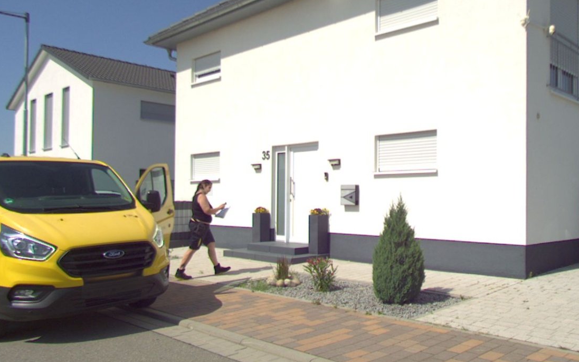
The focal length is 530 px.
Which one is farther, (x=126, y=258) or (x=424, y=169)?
(x=424, y=169)

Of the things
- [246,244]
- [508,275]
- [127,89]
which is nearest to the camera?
[508,275]

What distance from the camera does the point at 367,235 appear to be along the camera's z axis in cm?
1024

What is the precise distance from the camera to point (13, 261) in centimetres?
540

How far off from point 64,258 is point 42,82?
20.9 meters

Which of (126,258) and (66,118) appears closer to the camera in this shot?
(126,258)

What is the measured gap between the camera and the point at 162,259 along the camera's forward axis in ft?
21.0

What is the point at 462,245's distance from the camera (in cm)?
854

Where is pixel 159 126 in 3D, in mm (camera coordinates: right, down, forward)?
(-5112, -2093, 21670)

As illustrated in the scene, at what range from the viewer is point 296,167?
12.0m

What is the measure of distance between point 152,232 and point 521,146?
5.55 metres

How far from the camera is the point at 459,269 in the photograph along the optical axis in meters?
8.64

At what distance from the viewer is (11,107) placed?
26581 millimetres

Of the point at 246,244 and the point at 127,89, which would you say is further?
the point at 127,89

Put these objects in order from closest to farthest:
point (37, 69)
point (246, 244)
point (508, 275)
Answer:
point (508, 275) → point (246, 244) → point (37, 69)

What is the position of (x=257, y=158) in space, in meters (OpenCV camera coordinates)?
(-0.74, -0.53, 12.89)

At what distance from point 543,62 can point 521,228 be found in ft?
8.84

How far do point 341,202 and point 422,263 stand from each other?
4.24 metres

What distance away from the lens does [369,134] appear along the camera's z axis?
1026cm

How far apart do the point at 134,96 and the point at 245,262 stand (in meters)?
12.1

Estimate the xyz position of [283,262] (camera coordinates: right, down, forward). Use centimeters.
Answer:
(-9, 155, 1043)

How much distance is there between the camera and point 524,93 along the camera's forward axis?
7.92 meters

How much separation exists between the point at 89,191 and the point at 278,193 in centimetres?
526
